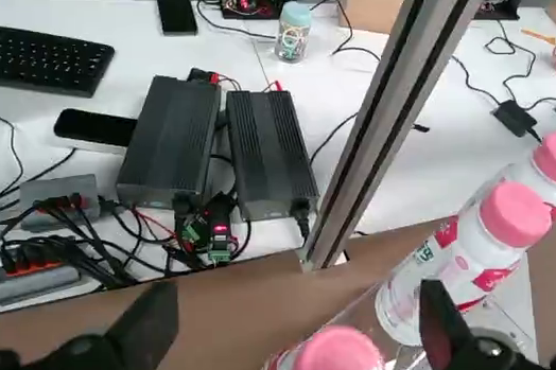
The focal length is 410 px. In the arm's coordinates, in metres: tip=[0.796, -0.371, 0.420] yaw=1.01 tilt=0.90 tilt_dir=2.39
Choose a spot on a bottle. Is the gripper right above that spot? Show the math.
Bottle: pixel (475, 251)
Where the gripper would land: (272, 353)
Error right in the picture ≈ 0.126 m
Error up in the picture ≈ 0.067 m
Picture right, in the arm's axes = (cos(yaw), sin(yaw)) = (cos(1.01), sin(1.01)) = (0.532, 0.847)
Picture up, in the arm's axes = (-sin(yaw), cos(yaw)) = (-0.847, 0.532)
Move = error right × picture right + error up × picture up = 0.126 × (0.532, 0.847) + 0.067 × (-0.847, 0.532) = (0.010, 0.142) m
New position = tip + move = (0.796, -0.371) + (0.010, 0.142) = (0.806, -0.229) m
Length of the move = √(0.010² + 0.142²) = 0.142 m
Lined up (within 0.02 m)? 0.142 ≥ 0.02, so no
